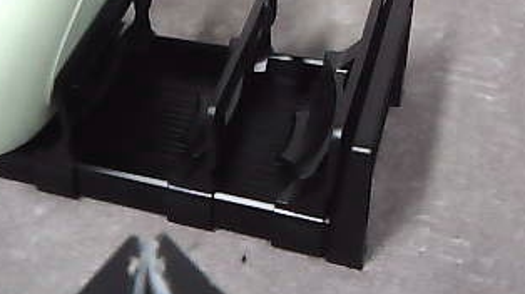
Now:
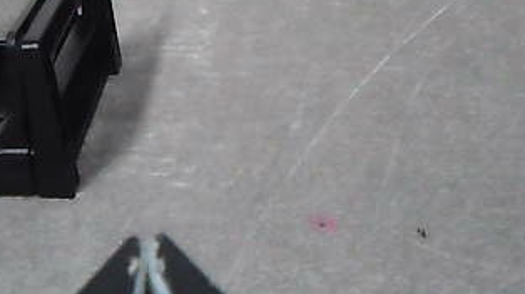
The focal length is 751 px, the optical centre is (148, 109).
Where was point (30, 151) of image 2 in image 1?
[326, 219]
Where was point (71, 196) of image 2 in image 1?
[358, 267]
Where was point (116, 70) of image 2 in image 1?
[397, 103]
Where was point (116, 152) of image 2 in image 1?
[403, 218]
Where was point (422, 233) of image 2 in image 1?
out of view
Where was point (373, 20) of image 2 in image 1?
out of view
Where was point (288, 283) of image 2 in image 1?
out of view
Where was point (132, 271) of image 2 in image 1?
on the gripper
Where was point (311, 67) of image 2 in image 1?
out of view
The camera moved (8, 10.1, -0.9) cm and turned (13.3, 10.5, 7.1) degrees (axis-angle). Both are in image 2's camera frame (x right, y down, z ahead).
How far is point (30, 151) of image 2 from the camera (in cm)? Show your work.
Match in image 1: (326, 219)
Lens distortion: small
With the camera's turn undone = (326, 219) rotated by (-13.3, -10.5, -7.1) degrees = (215, 385)
Shift in y = 385 - 151 = 234 px
Pixels from centre = 385 - 109 = 276 px
Depth = (focal length * move down - pixels from centre * move ahead) / shift = (751 * 10.1 - 276 * (-0.9)) / 234 = (7585.1 - (-248.4)) / 234 = 7833.5 / 234 = 33.5 cm
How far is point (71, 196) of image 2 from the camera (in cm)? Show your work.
Match in image 1: (358, 267)
Lens distortion: small
With the camera's turn undone = (358, 267) rotated by (-13.3, -10.5, -7.1) degrees = (255, 431)
Shift in y = 431 - 196 = 235 px
Pixels from centre = 431 - 109 = 322 px
Depth = (focal length * move down - pixels from centre * move ahead) / shift = (751 * 10.1 - 322 * (-0.9)) / 235 = (7585.1 - (-289.8)) / 235 = 7874.9 / 235 = 33.5 cm
